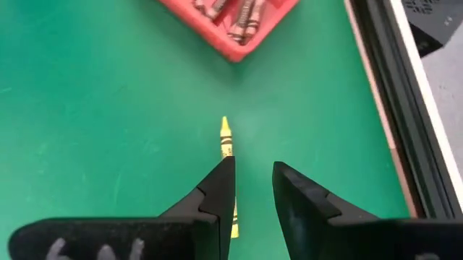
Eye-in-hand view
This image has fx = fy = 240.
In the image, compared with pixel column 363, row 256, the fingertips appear higher.
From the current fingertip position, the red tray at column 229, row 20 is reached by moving 0.6 in to the left, 2.9 in up and 4.6 in forward.
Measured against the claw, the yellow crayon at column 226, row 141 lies left.
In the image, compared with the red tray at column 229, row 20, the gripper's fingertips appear lower.
